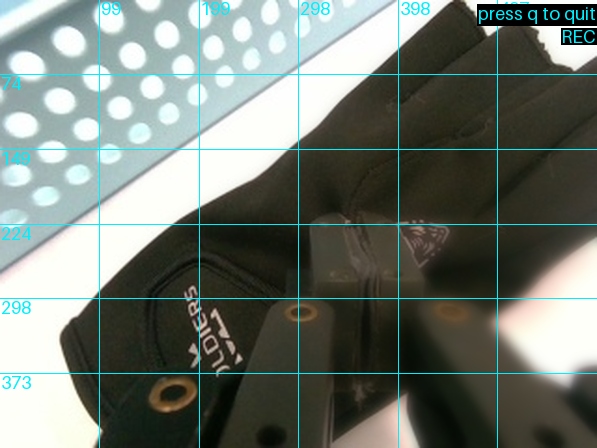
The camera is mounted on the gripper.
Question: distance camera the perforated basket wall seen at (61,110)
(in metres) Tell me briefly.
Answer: Looks like 0.146 m.

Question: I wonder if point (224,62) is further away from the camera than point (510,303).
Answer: yes

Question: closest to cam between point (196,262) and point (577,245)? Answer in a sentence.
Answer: It looks like point (577,245) is nearer.

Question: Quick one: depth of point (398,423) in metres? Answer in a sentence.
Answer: The depth is 0.125 m.

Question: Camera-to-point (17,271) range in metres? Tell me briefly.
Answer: Estimated at 0.175 m.

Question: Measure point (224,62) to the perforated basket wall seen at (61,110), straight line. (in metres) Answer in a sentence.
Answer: I get 0.067 m.

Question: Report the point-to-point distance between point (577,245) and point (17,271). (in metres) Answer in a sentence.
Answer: It comes to 0.208 m.

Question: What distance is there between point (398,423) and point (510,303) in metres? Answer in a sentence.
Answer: That's roughly 0.050 m.

